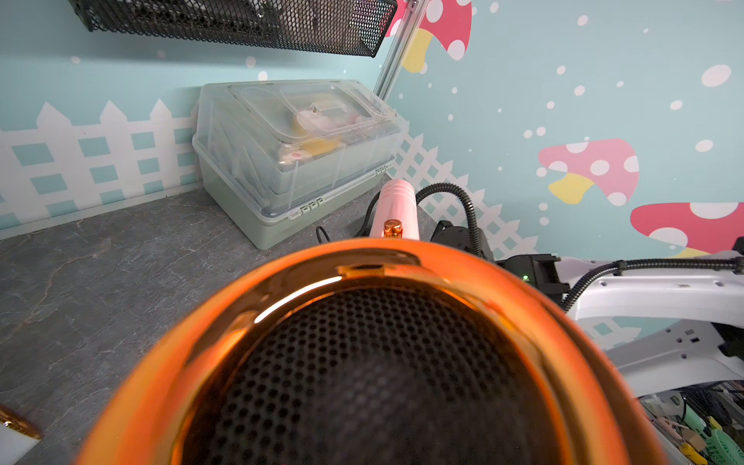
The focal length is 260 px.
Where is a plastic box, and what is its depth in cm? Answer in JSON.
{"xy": [295, 144], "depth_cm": 40.0}
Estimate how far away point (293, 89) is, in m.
0.500
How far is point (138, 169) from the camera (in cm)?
46.2
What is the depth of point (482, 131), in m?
0.694
